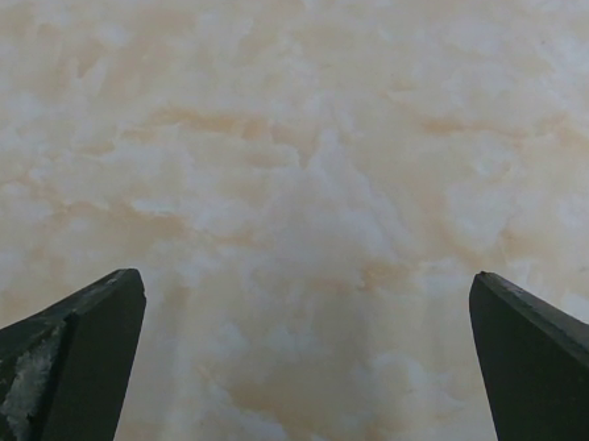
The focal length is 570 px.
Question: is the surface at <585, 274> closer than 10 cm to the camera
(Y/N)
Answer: N

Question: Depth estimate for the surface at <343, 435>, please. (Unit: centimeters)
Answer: 19.2 cm

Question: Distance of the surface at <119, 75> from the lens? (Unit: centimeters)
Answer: 25.8 cm

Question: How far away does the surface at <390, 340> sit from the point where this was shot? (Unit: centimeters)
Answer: 20.4 cm

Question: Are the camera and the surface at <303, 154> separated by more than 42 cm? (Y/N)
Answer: N

